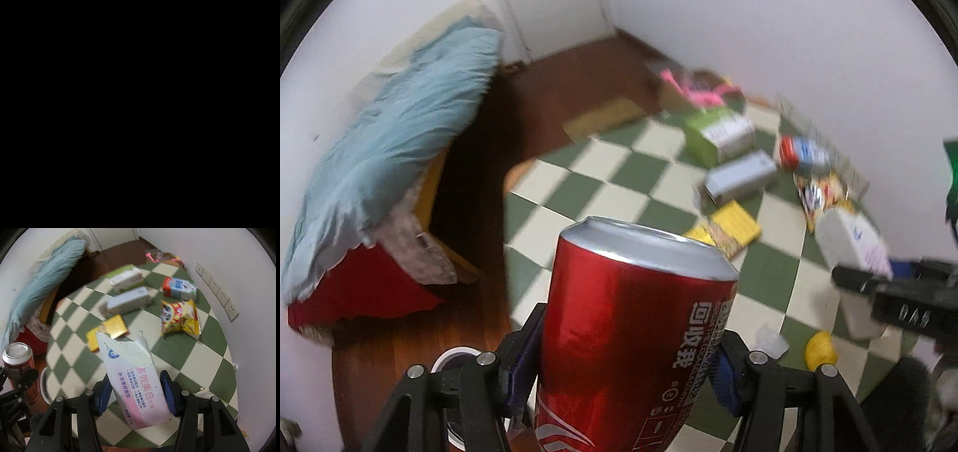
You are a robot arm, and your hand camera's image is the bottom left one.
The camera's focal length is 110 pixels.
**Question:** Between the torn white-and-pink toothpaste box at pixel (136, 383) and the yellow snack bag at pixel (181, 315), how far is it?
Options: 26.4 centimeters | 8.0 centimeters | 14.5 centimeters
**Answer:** 14.5 centimeters

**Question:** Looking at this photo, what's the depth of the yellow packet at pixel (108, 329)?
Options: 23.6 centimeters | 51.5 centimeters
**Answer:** 23.6 centimeters

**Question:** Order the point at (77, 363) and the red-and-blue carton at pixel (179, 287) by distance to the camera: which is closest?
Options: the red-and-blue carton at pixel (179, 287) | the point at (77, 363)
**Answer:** the red-and-blue carton at pixel (179, 287)

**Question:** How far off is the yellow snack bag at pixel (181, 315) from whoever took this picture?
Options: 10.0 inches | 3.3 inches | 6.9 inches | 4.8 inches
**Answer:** 6.9 inches

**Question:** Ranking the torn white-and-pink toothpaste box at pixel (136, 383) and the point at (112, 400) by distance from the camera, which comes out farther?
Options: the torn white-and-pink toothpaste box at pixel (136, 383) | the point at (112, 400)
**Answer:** the point at (112, 400)

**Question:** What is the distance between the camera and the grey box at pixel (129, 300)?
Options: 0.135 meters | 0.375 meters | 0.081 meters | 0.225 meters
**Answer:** 0.225 meters

